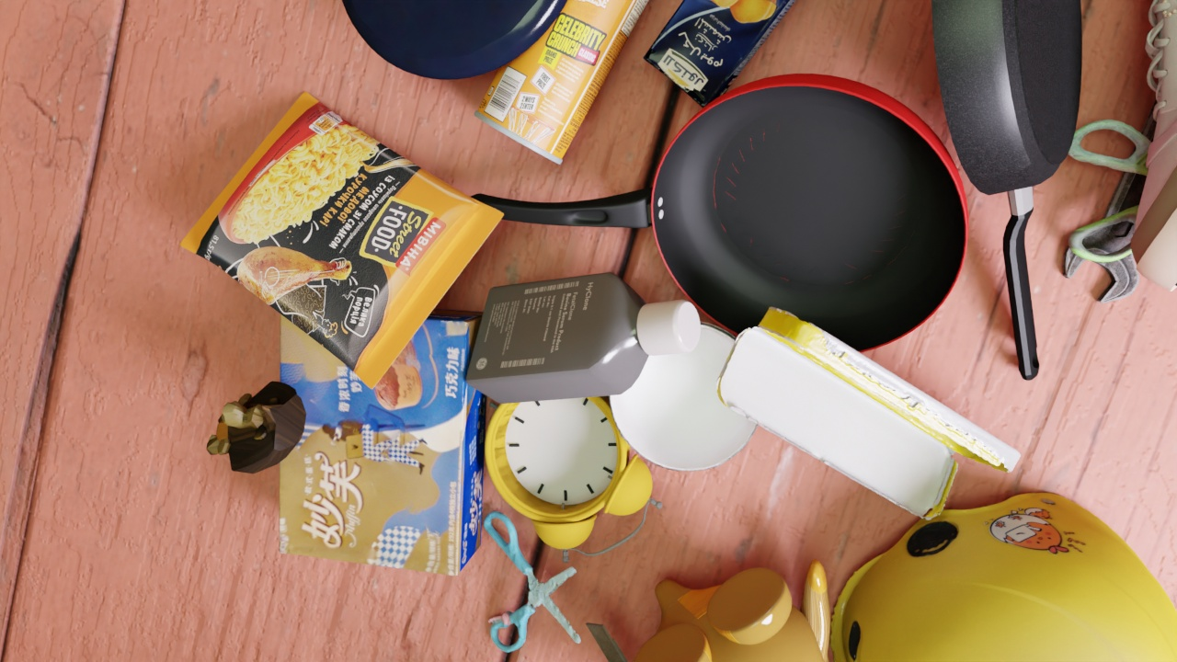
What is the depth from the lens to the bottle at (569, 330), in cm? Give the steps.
Edge pixels: (473, 343), (700, 328)
Actual size across the view ≈ 16.5 cm
Size in pixels = √((700 − 473)² + (343 − 328)²) = 227 px
Focal length ≈ 840 px
Depth = focal length × actual size ÷ size in pixels = 840 × 16.5 ÷ 227 = 61.1 cm
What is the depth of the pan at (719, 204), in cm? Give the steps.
Edge pixels: (478, 194), (958, 273)
Actual size across the view ≈ 34.8 cm
Size in pixels = √((958 − 478)² + (273 − 194)²) = 486 px
Depth = focal length × actual size ÷ size in pixels = 840 × 34.8 ÷ 486 = 60.1 cm
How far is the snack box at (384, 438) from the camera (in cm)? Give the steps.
Edge pixels: (431, 317), (431, 573)
Actual size across the view ≈ 20.8 cm
Size in pixels = 573 − 317 = 256 px
Depth = focal length × actual size ÷ size in pixels = 840 × 20.8 ÷ 256 = 68.2 cm
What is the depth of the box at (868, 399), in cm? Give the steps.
Edge pixels: (761, 321), (1009, 470)
Actual size across the view ≈ 20.1 cm
Size in pixels = √((1009 − 761)² + (470 − 321)²) = 289 px
Depth = focal length × actual size ÷ size in pixels = 840 × 20.1 ÷ 289 = 58.4 cm
